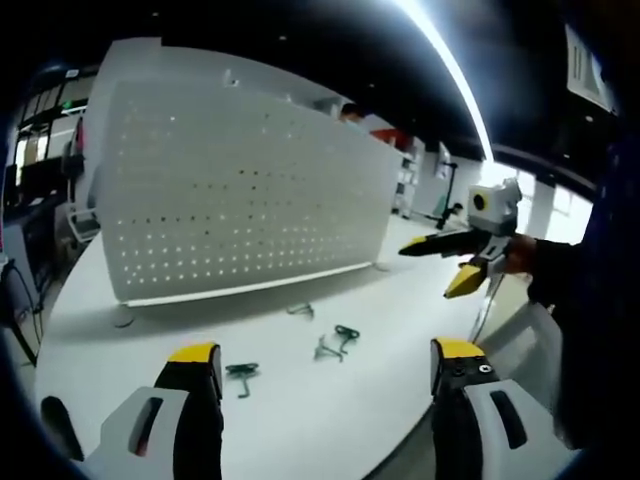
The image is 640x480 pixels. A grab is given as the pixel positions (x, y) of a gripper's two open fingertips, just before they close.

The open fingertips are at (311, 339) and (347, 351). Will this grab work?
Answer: No

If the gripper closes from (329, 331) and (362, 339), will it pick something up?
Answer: Yes

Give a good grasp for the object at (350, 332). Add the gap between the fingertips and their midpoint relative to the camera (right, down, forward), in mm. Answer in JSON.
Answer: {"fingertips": [[329, 330], [363, 339]], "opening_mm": 60, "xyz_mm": [39, 152, 334]}

